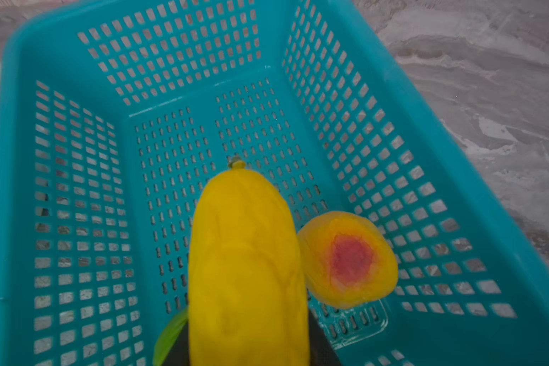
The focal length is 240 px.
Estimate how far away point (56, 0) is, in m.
0.409
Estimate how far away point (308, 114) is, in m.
0.264
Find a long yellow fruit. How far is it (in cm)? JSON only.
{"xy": [246, 361], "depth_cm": 6.1}
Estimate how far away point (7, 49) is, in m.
0.200
